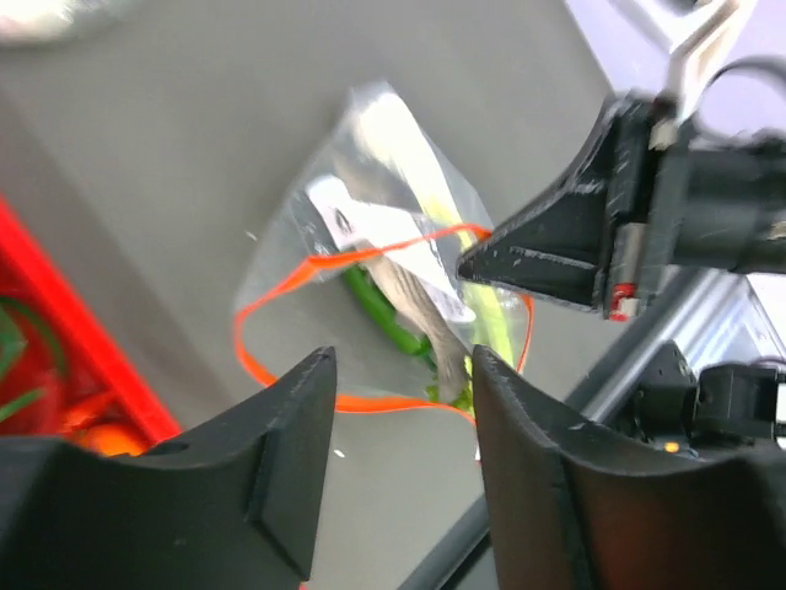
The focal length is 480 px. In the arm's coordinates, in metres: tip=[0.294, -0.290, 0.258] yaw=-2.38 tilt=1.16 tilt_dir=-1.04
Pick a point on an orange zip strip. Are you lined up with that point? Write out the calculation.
Orange zip strip: pixel (258, 371)
Where the gripper would land, going straight down: (256, 387)
Error right in the image ≈ 0.000 m
Error up in the image ≈ 0.012 m
Image right, in the arm's axes = (cos(yaw), sin(yaw)) = (cos(-2.38), sin(-2.38)) = (-0.724, -0.690)
Image up, in the arm's axes = (-sin(yaw), cos(yaw)) = (0.690, -0.724)
Move = error right * image right + error up * image up = 0.000 * (-0.724, -0.690) + 0.012 * (0.690, -0.724) = (0.008, -0.009) m
Target = tip + move = (0.294, -0.290) + (0.008, -0.009) = (0.302, -0.299) m
Distance to move = sqrt(0.008^2 + (-0.009)^2) = 0.012 m
Lined up (within 0.02 m)? 0.012 < 0.02, so yes
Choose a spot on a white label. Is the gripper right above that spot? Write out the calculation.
White label: pixel (353, 221)
Where the gripper would land, going straight down: (256, 387)
Error right in the image ≈ 0.026 m
Error up in the image ≈ 0.091 m
Image right, in the arm's axes = (cos(yaw), sin(yaw)) = (cos(-2.38), sin(-2.38)) = (-0.724, -0.690)
Image up, in the arm's axes = (-sin(yaw), cos(yaw)) = (0.690, -0.724)
Move = error right * image right + error up * image up = 0.026 * (-0.724, -0.690) + 0.091 * (0.690, -0.724) = (0.044, -0.084) m
Target = tip + move = (0.294, -0.290) + (0.044, -0.084) = (0.338, -0.374) m
Distance to move = sqrt(0.044^2 + (-0.084)^2) = 0.095 m
Lined up (within 0.02 m)? 0.095 >= 0.02, so no
